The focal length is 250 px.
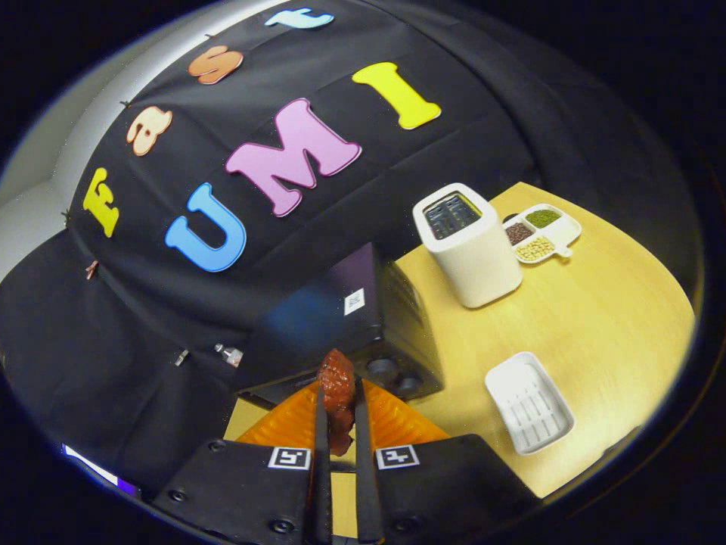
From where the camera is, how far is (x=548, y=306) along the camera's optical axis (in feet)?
0.97

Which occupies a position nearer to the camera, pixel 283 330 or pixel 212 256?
pixel 283 330

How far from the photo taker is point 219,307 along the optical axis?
88.2cm

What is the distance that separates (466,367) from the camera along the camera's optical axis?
323 millimetres

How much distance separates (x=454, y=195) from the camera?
0.42 m

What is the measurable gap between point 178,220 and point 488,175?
1121 mm

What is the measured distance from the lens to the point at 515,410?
193 millimetres

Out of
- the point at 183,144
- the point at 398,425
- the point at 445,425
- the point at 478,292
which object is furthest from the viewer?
the point at 183,144

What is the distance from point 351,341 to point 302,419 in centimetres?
16.1

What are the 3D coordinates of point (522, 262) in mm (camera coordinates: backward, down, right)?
(-380, -24, 290)

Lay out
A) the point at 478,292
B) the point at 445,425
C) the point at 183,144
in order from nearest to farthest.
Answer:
the point at 445,425, the point at 478,292, the point at 183,144

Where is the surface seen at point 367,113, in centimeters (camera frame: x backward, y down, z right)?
(-60.0, -54.7, 3.0)

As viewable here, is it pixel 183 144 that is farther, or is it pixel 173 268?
pixel 173 268

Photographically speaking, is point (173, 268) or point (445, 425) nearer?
point (445, 425)

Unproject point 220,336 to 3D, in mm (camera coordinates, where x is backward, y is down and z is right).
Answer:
(-939, 325, -631)

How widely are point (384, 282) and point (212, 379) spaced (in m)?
1.11

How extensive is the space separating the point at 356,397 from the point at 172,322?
3.797 ft

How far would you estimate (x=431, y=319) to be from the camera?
46.0 centimetres

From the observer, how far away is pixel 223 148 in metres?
0.61

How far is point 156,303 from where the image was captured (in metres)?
0.82

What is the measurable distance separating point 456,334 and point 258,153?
76.9 cm

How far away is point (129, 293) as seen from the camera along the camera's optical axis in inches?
29.64

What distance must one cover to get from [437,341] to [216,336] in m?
0.96
